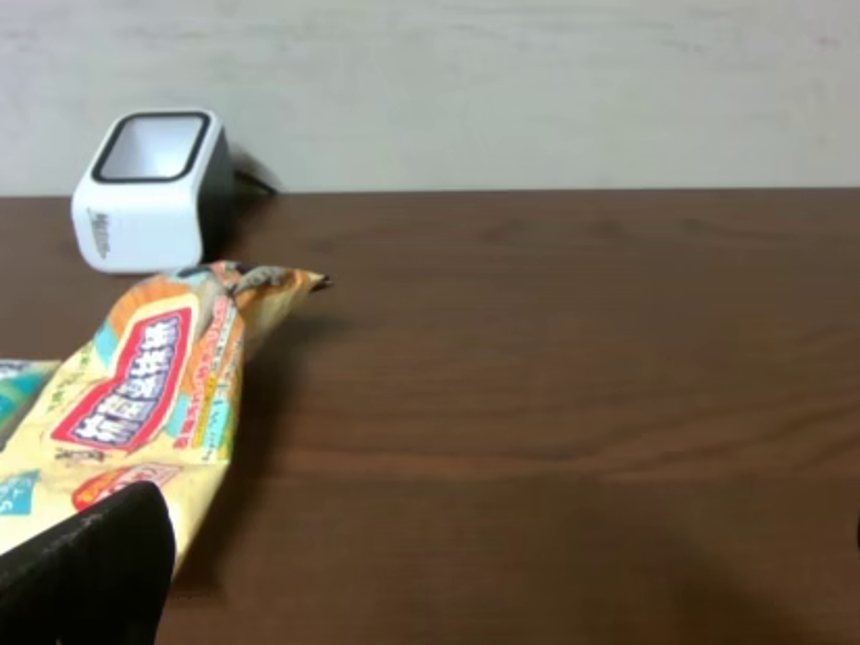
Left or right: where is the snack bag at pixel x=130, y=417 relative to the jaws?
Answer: Left
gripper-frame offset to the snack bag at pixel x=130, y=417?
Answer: 171 mm left, then 109 mm down, then 182 mm forward
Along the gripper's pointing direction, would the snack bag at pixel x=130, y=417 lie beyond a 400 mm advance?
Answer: No
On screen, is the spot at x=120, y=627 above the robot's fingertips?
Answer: No
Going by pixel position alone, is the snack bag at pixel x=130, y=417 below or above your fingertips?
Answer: Above
